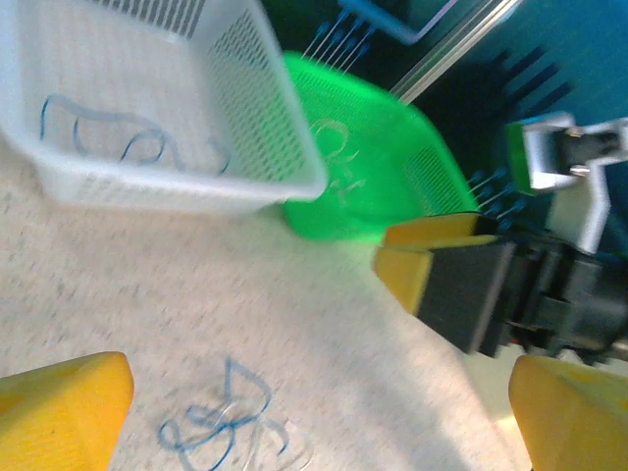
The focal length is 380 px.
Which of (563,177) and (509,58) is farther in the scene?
(509,58)

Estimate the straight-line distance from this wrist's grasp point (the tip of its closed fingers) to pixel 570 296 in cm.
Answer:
14.2

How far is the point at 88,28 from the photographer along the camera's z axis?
0.421 meters

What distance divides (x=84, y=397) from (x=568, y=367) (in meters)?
0.102

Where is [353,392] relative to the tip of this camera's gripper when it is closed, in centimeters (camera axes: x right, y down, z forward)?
(4.2, 13.6, 31.9)

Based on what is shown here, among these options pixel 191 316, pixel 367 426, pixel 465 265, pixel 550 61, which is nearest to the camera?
pixel 465 265

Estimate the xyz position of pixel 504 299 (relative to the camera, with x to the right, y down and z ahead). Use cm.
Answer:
(9.2, 3.1, 18.4)

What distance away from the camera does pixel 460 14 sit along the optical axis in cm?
72.3

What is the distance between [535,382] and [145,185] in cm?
24.8

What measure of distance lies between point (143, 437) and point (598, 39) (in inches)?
32.31

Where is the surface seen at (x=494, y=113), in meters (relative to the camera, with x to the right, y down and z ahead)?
(0.348, -0.235, 0.733)

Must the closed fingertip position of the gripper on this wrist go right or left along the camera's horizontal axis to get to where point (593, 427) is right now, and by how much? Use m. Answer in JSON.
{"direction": "right", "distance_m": 0.048}

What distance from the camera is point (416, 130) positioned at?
0.690 meters

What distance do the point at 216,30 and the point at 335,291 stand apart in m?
0.381

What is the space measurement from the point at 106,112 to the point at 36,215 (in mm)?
136

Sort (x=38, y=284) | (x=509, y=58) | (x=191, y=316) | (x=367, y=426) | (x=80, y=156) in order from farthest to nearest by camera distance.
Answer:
1. (x=509, y=58)
2. (x=367, y=426)
3. (x=191, y=316)
4. (x=38, y=284)
5. (x=80, y=156)

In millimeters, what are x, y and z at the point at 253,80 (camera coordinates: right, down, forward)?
(-73, -186, 460)

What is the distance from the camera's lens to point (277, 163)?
420mm

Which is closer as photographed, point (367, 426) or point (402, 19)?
point (367, 426)

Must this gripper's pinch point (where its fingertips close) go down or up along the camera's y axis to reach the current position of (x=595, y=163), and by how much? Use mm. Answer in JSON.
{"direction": "up", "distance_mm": 70}

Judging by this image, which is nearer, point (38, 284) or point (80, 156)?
point (80, 156)

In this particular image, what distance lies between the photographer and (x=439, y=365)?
0.530 metres

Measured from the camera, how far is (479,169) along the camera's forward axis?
29.79 inches

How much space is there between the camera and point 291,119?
0.418m

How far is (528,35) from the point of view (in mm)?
686

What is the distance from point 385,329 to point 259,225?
210mm

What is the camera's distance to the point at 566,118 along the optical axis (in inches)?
7.39
